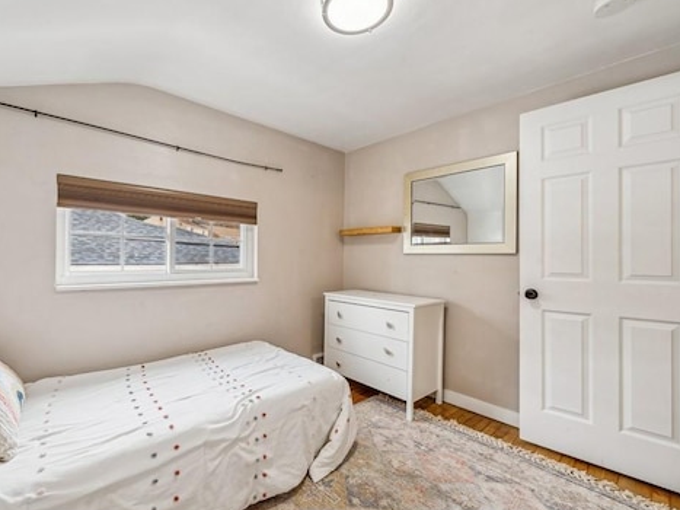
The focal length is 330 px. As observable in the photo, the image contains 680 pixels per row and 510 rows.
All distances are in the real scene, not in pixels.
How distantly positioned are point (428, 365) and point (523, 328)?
2.27 feet

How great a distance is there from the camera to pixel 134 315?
6.36 ft

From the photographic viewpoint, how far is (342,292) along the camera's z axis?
10.2 feet

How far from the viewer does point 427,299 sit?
270cm

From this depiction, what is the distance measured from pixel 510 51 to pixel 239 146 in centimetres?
183

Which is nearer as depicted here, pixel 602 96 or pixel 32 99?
pixel 32 99

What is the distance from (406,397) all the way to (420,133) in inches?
82.4

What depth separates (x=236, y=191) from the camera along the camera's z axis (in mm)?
2477

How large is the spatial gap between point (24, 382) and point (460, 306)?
9.29 ft

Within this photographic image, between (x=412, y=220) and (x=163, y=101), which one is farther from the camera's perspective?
(x=412, y=220)

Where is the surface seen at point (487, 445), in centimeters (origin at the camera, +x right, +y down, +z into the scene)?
(87, 117, 213)

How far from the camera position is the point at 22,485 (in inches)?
35.2

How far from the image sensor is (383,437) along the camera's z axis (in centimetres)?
211

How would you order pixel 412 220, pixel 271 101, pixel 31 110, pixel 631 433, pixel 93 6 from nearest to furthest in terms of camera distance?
pixel 93 6, pixel 31 110, pixel 631 433, pixel 271 101, pixel 412 220

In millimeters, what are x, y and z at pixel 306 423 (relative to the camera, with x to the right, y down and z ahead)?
(-194, 889, 1705)

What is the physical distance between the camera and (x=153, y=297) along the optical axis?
6.65 ft

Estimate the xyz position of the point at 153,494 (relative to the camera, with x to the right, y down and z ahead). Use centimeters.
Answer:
(-71, 91, 114)

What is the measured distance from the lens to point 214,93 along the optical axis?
2142 millimetres

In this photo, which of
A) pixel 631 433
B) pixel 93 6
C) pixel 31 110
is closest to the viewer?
pixel 93 6

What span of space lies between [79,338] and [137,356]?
35 centimetres

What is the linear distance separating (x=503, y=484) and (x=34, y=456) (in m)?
2.09

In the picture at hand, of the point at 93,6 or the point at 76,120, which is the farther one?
the point at 76,120

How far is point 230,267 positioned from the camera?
2560 millimetres
